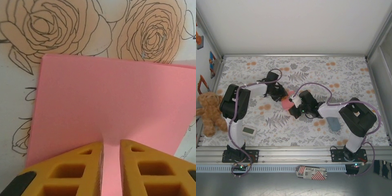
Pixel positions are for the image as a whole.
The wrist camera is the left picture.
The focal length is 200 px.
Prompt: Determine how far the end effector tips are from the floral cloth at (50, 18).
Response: Around 67 millimetres to the floral cloth at (50, 18).

